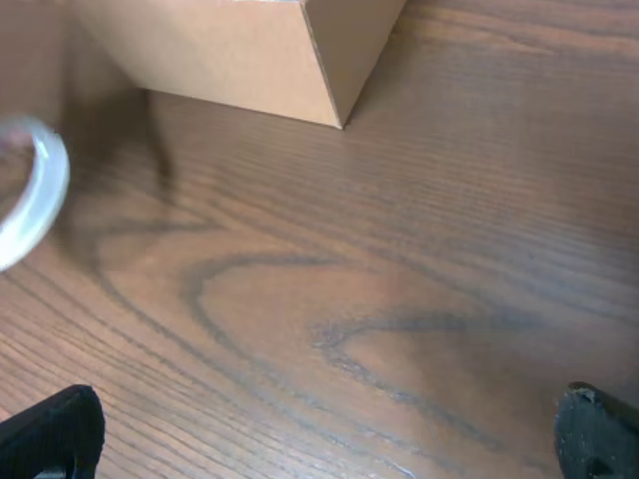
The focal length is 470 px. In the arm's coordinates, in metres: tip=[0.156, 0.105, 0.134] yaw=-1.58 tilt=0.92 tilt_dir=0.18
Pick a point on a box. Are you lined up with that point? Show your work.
Box: at (277, 53)
Spot straight below the gripper: (399, 459)
Gap right in the image ≈ -0.051 m
Gap up in the image ≈ 0.215 m
Image right, in the arm's axes = (cos(yaw), sin(yaw)) = (cos(-1.58), sin(-1.58)) = (-0.009, -1.000)
Image up, in the arm's axes = (-sin(yaw), cos(yaw)) = (1.000, -0.009)
Move = gap right × image right + gap up × image up = -0.051 × (-0.009, -1.000) + 0.215 × (1.000, -0.009) = (0.215, 0.049) m
New position = tip + move = (0.156, 0.105) + (0.215, 0.049) = (0.371, 0.154) m
Distance to move = √(0.215² + 0.049²) = 0.221 m
Lined up (within 0.02 m)? 0.221 ≥ 0.02, so no
